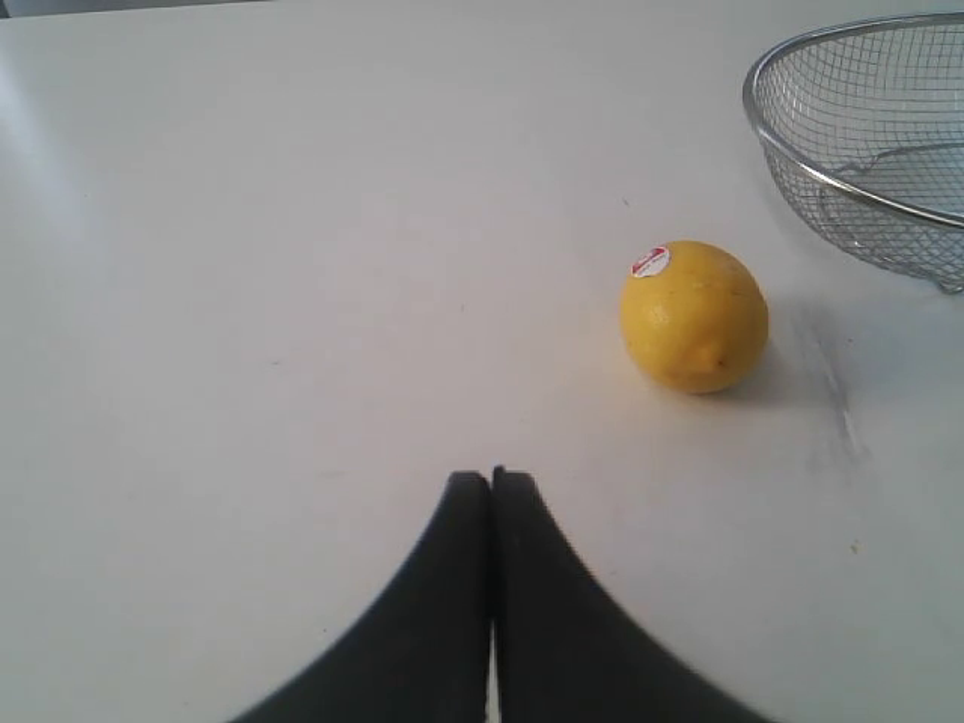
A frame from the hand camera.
Is the basket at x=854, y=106 higher or lower than the gripper's aim point in the wrist camera, and by what distance? Use cm. Roughly is fine.

up by 4

Which way, and how far, should the hand shift sideways to be centered on the basket? Use cm. Roughly is fine.

right by 21

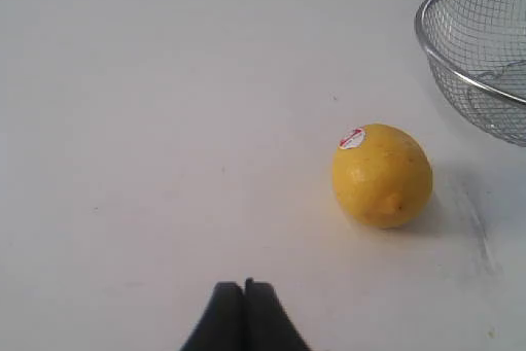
Is the basket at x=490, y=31 higher or lower than the gripper's aim point in the wrist camera, and by what distance? Use cm. Roughly is fine.

up by 4

Which way, and how far, should the hand shift sideways to be centered on the red-and-white sticker? Use cm. Roughly is fine.

right by 7

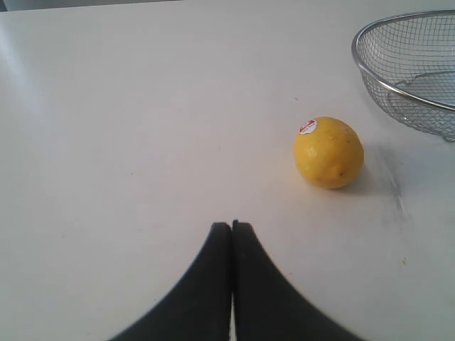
Is the basket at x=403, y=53 higher or lower than the gripper's aim point in the wrist camera, and by what distance? Use cm. Roughly is fine.

up by 4

Which way, and how far, should the hand shift sideways to be centered on the red-and-white sticker? Use cm. Roughly is fine.

right by 7

